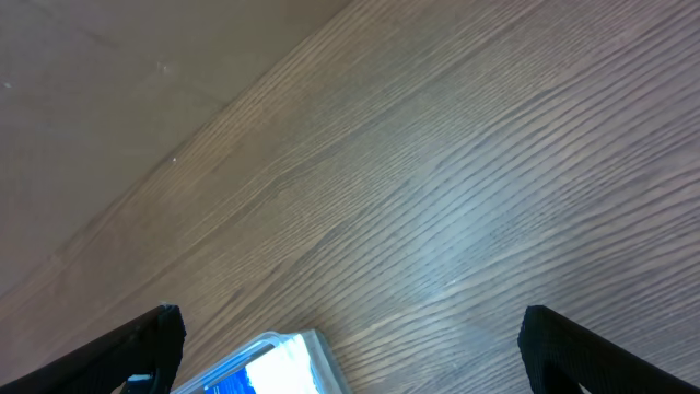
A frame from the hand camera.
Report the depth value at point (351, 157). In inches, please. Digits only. 17.4
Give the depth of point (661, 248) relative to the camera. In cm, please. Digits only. 30.6
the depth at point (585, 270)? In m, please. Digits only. 0.326
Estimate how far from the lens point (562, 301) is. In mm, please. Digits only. 329
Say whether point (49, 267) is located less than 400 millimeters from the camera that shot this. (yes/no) No
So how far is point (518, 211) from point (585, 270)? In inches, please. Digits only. 3.1
